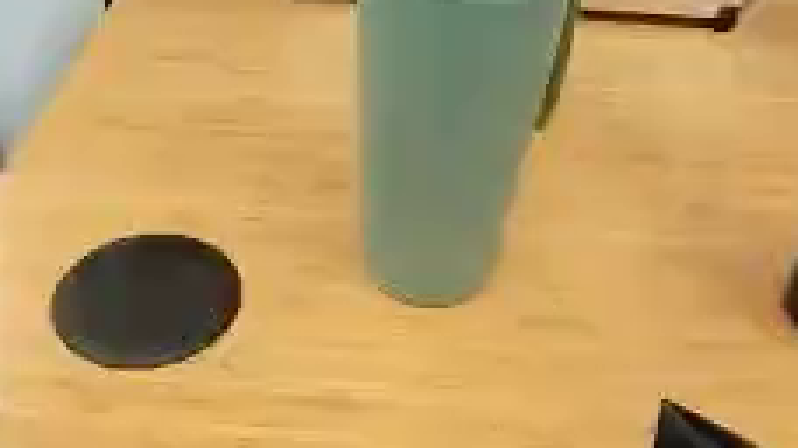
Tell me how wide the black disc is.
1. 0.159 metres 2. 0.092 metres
2
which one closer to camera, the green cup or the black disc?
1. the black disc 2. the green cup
2
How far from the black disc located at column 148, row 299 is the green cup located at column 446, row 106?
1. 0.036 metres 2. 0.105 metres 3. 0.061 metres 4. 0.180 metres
4
